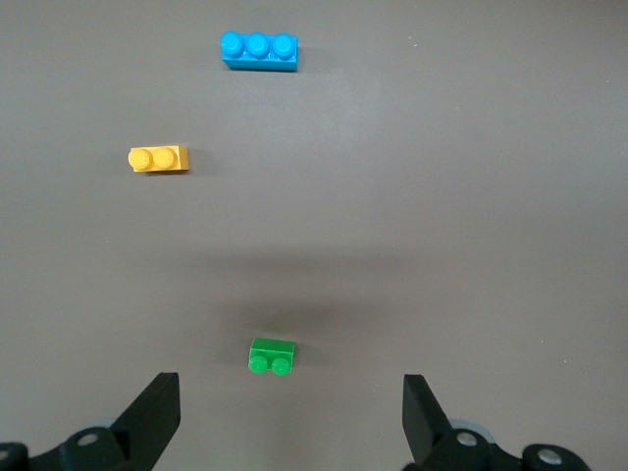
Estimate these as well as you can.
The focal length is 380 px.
(1) If the gripper needs to retreat from the green brick at (269, 353), does it go right or left from the camera's viewpoint?
(a) left
(b) right
Solution: (b)
(2) If the next step is grabbing the block at (256, 51), which way, right or left in the camera image, should the gripper head?
(a) right
(b) left
Solution: (b)
